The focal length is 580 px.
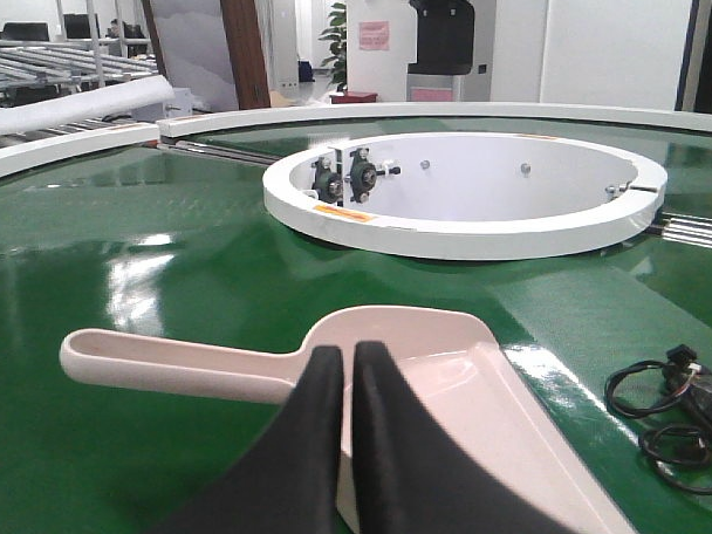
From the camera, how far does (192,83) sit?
6.709 ft

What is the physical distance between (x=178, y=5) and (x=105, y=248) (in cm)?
153.2

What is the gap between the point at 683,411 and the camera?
396 mm

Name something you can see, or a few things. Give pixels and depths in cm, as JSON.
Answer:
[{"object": "dustpan", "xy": [446, 362], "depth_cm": 43.8}]

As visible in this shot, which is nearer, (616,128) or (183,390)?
(183,390)

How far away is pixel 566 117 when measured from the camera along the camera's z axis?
153.6cm

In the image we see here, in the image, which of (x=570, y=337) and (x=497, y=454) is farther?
(x=570, y=337)

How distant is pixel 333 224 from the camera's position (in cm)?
66.9

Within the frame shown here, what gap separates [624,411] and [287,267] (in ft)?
1.162

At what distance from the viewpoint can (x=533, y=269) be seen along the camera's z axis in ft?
1.992

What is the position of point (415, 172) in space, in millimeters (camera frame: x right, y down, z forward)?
(118, -190, 1158)

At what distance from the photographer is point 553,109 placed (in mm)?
1561

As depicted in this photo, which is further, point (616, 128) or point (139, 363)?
point (616, 128)

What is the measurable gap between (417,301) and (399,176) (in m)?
0.637

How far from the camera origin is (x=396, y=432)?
0.286 ft

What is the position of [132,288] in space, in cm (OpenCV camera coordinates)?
(-22.3, 2.1, 57.8)

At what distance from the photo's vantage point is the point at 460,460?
0.082m

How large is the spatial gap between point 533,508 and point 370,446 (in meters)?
0.025
